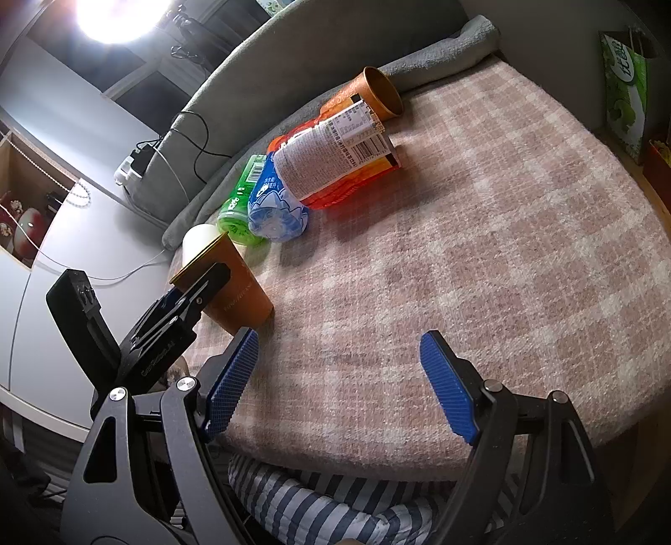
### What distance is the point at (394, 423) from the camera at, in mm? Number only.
132

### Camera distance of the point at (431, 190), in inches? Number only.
7.6

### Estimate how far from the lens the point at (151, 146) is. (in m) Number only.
0.433

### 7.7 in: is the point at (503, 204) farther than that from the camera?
No

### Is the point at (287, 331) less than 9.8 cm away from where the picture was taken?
No

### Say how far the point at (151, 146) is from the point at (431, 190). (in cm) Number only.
59.6

